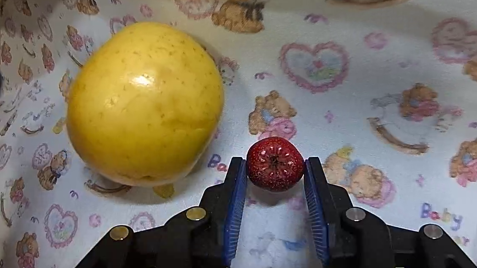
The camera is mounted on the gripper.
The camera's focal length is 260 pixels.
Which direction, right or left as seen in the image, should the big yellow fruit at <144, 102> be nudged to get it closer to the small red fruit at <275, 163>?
Right.
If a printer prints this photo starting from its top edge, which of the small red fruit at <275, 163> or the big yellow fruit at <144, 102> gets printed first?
The big yellow fruit.
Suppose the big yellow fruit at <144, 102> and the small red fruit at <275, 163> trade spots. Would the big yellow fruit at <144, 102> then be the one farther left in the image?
No.
